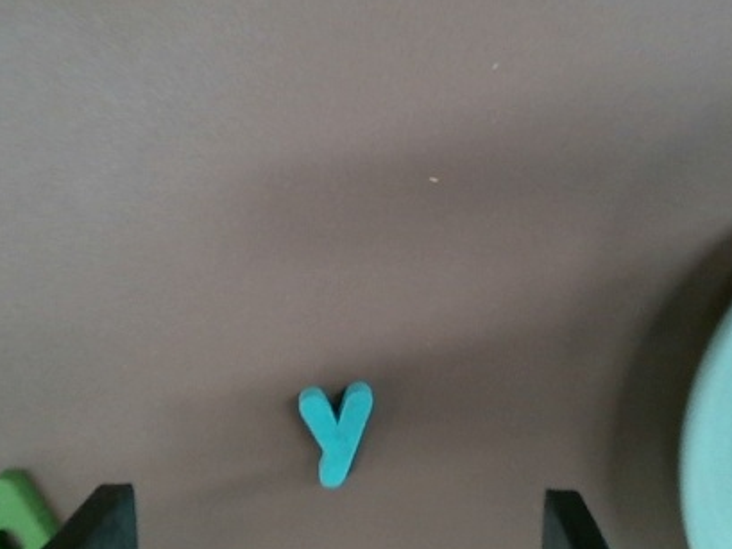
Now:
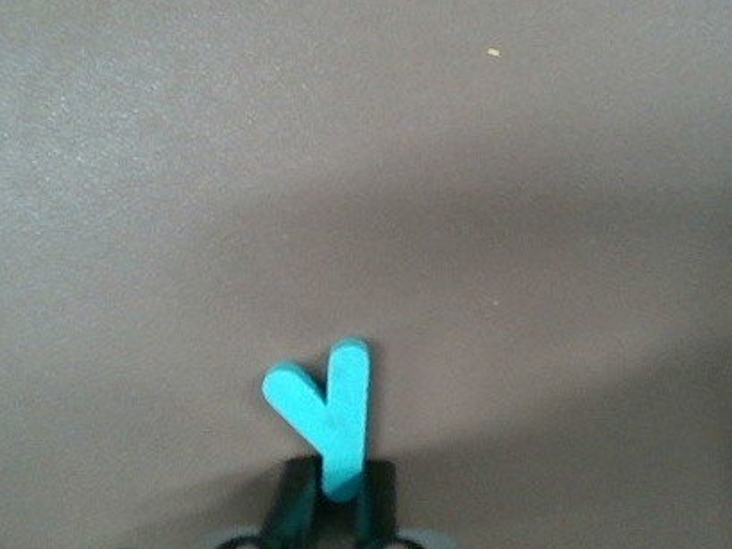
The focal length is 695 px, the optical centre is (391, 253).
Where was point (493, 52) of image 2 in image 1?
[439, 180]
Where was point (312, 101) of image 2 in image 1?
[314, 208]
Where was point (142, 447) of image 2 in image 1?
[186, 438]
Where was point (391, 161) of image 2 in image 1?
[366, 251]
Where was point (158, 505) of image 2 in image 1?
[195, 477]
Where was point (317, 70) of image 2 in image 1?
[319, 187]
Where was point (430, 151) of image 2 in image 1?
[393, 244]
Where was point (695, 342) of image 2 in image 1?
[564, 376]
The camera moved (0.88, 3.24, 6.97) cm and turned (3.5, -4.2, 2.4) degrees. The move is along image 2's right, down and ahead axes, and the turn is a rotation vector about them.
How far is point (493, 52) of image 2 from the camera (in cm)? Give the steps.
Same point in image 1: (439, 180)
Lens distortion: small
With the camera's turn undone = (439, 180) rotated by (-3.5, 4.2, -2.4) degrees = (488, 219)
Parallax in y = 219 - 52 = 167 px
Pixels from centre = 219 - 253 = -34 px
Depth = (focal length · move down - pixels from centre · move ahead) / parallax = (695 · 3.24 - (-34) · 6.97) / 167 = (2251.8 - (-236.98)) / 167 = 2488.78 / 167 = 14.9 cm
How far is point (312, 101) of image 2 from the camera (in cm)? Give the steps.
Same point in image 1: (314, 208)
Lens distortion: small
With the camera's turn undone = (314, 208) rotated by (-3.5, 4.2, -2.4) degrees = (364, 253)
Parallax in y = 253 - 101 = 152 px
Pixels from centre = 253 - 253 = 0 px
Depth = (focal length · move down - pixels from centre · move ahead) / parallax = (695 · 3.24 - 0 · 6.97) / 152 = (2251.8 - 0) / 152 = 2251.8 / 152 = 14.8 cm
